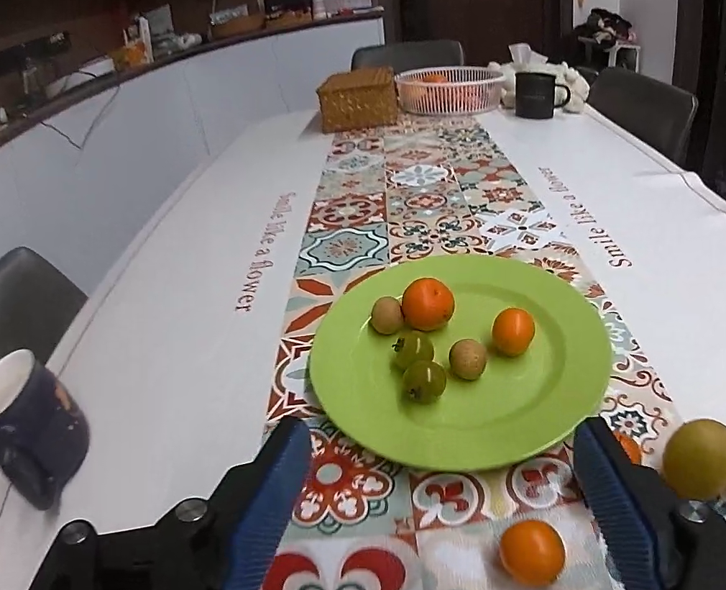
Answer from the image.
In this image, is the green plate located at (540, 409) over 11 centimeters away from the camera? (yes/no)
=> Yes.
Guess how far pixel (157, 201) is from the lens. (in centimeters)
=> 149.7 centimeters.
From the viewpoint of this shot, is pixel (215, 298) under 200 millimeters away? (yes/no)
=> No.
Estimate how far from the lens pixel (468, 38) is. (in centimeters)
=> 207.2 centimeters.
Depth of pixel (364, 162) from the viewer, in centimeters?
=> 70.5 centimeters.
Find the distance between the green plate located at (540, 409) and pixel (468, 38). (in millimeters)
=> 2376 millimeters.
